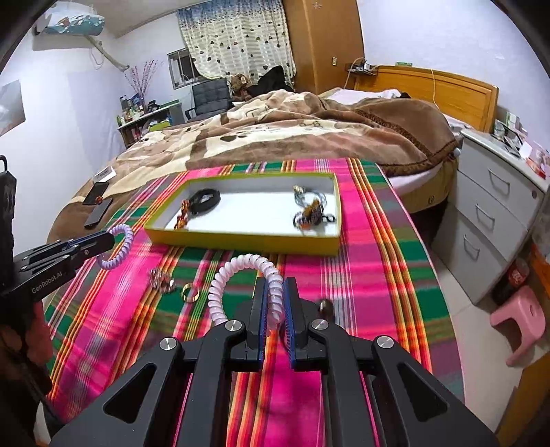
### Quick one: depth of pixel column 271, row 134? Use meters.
Approximately 0.812 m.

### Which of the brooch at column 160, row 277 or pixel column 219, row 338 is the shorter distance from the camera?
That's pixel column 219, row 338.

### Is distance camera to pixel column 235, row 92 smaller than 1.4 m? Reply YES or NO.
NO

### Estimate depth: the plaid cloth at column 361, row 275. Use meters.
Around 0.214 m.

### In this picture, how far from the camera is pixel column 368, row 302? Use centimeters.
Pixel column 368, row 302 sits about 18.8 cm away.

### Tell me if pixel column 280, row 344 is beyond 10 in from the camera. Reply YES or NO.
NO

